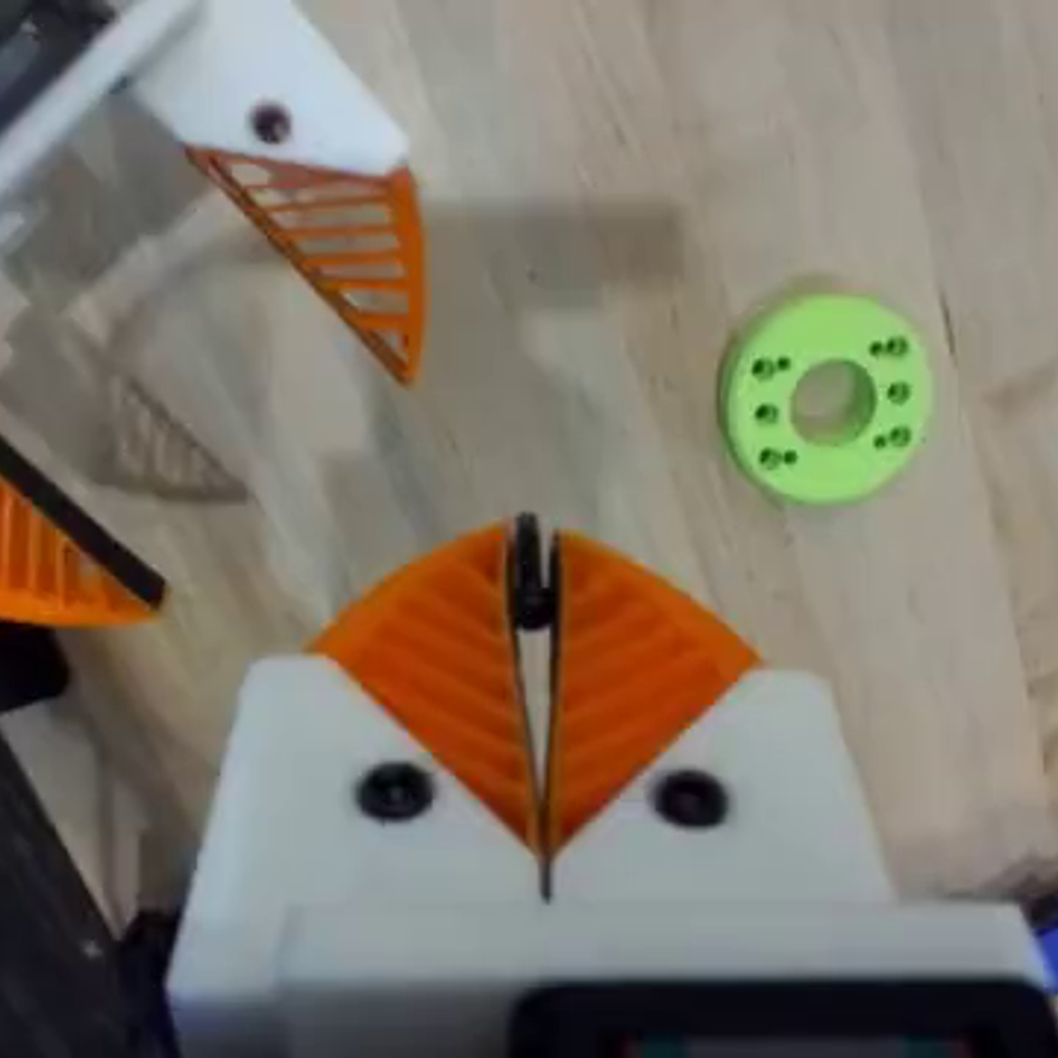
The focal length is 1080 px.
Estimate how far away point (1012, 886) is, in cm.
55.7
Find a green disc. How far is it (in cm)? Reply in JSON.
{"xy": [827, 459], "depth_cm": 45.6}
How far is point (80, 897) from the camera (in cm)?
150.6
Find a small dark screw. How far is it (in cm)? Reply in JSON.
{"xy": [395, 789], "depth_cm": 14.2}
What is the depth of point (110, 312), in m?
0.425
